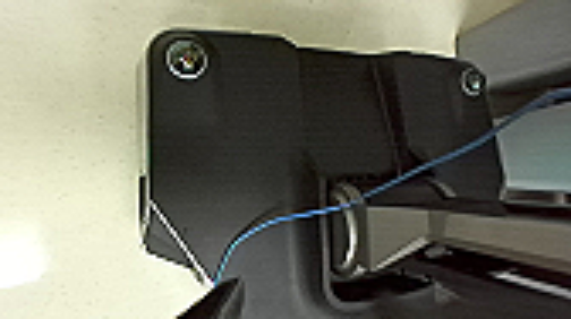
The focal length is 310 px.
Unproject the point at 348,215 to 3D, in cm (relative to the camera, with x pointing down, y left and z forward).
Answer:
(6.9, -7.7, 37.6)

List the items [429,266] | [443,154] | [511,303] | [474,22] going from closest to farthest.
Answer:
[511,303] < [429,266] < [443,154] < [474,22]

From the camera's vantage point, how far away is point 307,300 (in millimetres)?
406

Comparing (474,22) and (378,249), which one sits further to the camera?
(474,22)

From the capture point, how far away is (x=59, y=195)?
61.5 centimetres

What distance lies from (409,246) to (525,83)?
0.81 metres

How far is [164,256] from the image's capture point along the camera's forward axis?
45.4cm

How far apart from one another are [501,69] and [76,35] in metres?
1.07

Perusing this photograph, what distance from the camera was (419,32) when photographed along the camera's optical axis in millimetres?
955

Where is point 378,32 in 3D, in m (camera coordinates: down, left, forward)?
(-0.374, -0.274, 0.906)

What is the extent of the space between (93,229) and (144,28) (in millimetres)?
443

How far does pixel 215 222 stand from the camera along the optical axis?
403mm

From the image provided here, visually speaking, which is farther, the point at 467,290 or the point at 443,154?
the point at 443,154

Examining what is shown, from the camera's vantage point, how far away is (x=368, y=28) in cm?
89.5

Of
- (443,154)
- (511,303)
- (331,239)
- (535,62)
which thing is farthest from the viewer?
(535,62)

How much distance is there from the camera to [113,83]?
0.66 metres

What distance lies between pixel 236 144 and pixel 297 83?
0.14 meters

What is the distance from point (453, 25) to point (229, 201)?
3.233 ft

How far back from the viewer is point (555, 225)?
214mm

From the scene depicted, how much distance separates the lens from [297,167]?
1.453 ft

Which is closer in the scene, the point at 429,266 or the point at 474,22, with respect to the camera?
the point at 429,266

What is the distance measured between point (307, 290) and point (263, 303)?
0.06 meters

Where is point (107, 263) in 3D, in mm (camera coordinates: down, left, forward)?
(211, 361, 625)
